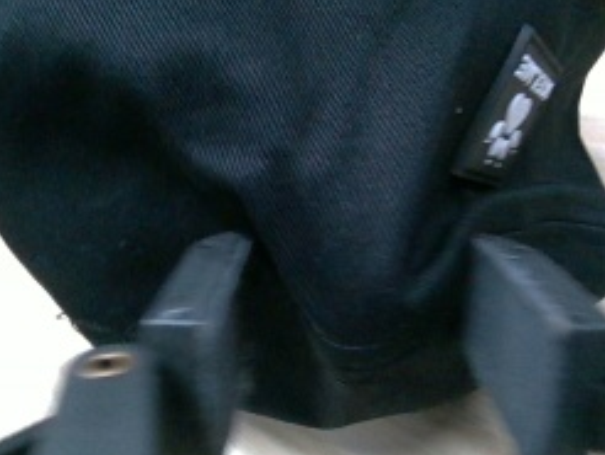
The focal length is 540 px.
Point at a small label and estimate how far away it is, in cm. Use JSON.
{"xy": [527, 79], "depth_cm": 9.0}
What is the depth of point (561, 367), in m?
0.067
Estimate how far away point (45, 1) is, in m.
0.079
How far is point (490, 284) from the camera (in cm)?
8.6
